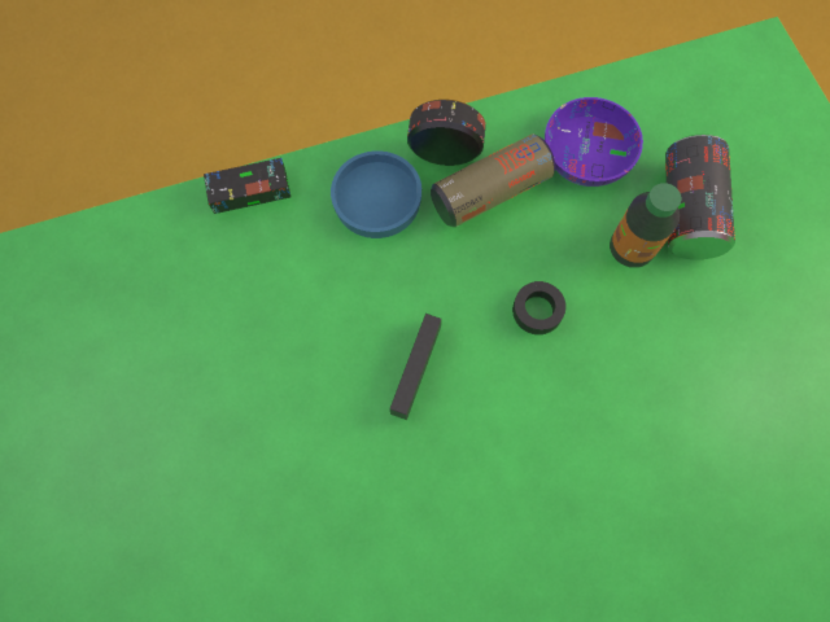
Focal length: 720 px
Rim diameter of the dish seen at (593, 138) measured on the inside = 10.4 centimetres
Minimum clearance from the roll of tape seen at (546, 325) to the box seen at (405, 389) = 7.8 centimetres
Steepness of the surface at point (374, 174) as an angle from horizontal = 0 degrees
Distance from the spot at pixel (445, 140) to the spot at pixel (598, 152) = 18.7 centimetres
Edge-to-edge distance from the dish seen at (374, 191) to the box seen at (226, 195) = 4.7 centimetres
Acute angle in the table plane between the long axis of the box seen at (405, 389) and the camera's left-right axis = 70 degrees
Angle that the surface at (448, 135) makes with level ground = 90 degrees
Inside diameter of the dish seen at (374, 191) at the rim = 9.2 centimetres
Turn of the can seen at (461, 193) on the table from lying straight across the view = 29 degrees
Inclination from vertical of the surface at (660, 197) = 90 degrees
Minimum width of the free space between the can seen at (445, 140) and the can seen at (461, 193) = 0.7 centimetres
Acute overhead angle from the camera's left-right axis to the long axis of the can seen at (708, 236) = 85 degrees
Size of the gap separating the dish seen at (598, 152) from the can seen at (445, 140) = 6.9 centimetres
